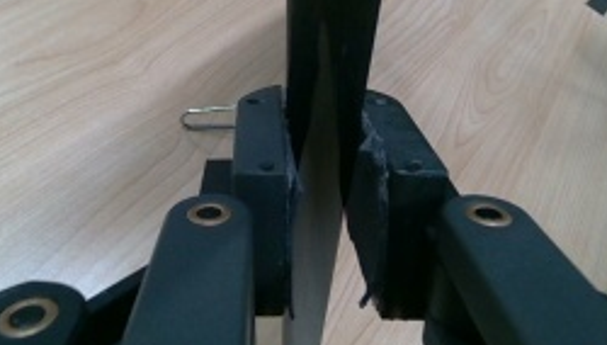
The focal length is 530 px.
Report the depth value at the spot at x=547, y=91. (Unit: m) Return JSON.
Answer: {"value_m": 0.442}
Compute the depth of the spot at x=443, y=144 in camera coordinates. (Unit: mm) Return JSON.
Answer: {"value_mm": 363}
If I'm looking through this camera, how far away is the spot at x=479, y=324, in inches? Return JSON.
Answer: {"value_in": 2.6}
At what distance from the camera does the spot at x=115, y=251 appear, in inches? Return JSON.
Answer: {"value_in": 9.6}
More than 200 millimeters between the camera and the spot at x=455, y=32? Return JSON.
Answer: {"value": true}
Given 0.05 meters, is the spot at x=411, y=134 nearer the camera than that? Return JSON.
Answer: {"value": false}
